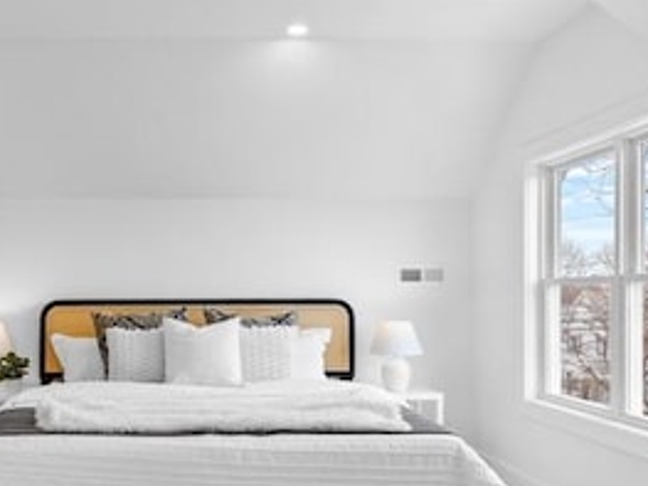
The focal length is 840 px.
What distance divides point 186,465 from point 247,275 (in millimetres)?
2647

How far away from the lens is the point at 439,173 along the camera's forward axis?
19.0 ft

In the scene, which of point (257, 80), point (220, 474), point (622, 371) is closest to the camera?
point (220, 474)

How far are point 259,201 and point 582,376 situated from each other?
89.7 inches

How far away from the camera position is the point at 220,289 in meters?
5.62

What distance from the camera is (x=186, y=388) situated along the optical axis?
4463 mm

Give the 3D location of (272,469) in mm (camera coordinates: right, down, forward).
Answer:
(-198, 857, 3138)

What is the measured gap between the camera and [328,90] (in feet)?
17.0

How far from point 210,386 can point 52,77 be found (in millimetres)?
2016

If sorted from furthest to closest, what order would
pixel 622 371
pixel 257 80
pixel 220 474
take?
pixel 257 80, pixel 622 371, pixel 220 474

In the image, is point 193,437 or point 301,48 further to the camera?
point 301,48

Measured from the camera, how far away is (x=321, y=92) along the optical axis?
5.19 m

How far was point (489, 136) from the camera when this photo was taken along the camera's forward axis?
5604mm

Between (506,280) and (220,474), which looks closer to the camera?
(220,474)

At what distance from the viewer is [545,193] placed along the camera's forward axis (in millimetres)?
5153

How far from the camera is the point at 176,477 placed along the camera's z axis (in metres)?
3.06

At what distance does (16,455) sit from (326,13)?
2.63 m

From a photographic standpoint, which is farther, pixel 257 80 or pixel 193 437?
pixel 257 80

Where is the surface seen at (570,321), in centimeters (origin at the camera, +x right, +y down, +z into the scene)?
(132, 45, 489)

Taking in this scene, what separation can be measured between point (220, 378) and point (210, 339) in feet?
0.82

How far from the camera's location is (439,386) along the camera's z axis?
230 inches

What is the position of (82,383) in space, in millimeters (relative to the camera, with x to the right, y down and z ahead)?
(-1399, 813, 4702)

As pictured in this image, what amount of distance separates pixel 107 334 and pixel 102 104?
1401mm
